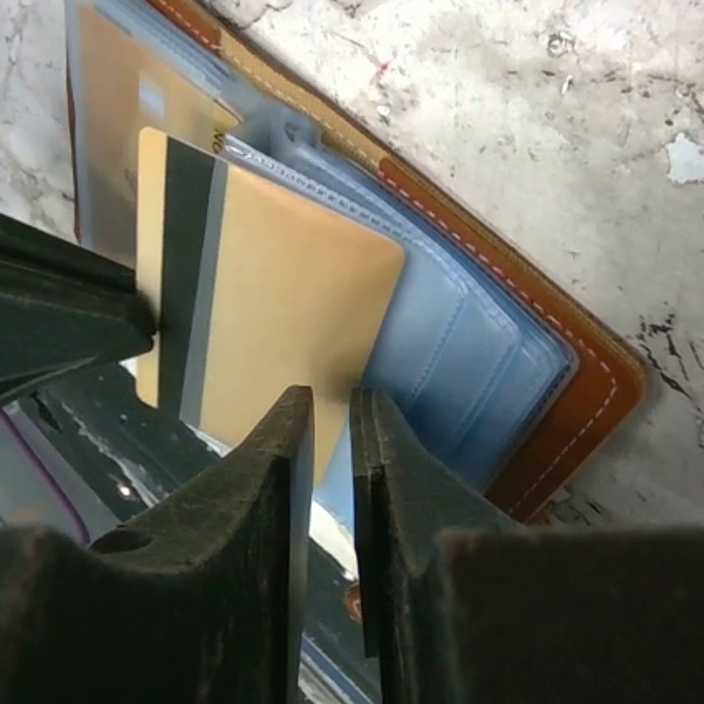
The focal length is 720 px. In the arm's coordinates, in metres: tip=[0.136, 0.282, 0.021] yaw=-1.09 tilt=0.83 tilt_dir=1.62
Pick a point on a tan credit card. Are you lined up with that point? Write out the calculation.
Tan credit card: at (264, 274)
Spot straight below the gripper: (377, 374)
Gap right in the image ≈ -0.017 m
Gap up in the image ≈ 0.024 m
Image right, in the arm's axes = (cos(yaw), sin(yaw)) = (cos(-1.09), sin(-1.09)) = (0.462, -0.887)
Image up, in the arm's axes = (-sin(yaw), cos(yaw)) = (0.887, 0.462)
Move = gap right × image right + gap up × image up = -0.017 × (0.462, -0.887) + 0.024 × (0.887, 0.462) = (0.013, 0.026) m
Goal = tip + move = (0.136, 0.282) + (0.013, 0.026) = (0.149, 0.308) m
Distance to move = √(0.013² + 0.026²) = 0.029 m
Lined up (within 0.02 m)? 0.029 ≥ 0.02, so no
